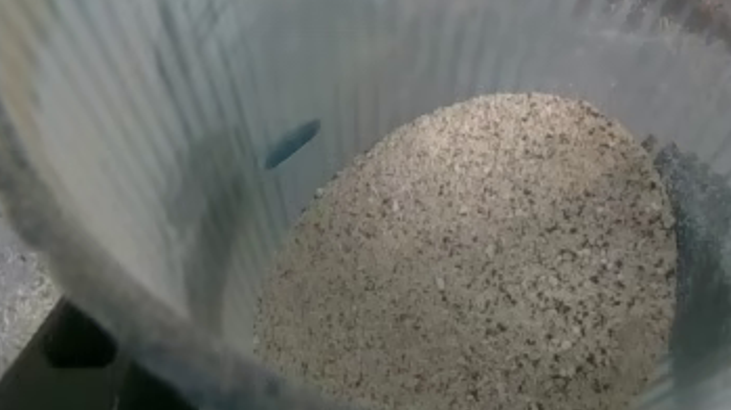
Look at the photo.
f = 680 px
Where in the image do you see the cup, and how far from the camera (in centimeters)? 514,174, 15.7 centimetres
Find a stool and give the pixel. not in frame
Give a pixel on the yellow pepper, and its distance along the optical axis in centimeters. yellow pepper not visible
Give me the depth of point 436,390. 14.0 centimetres
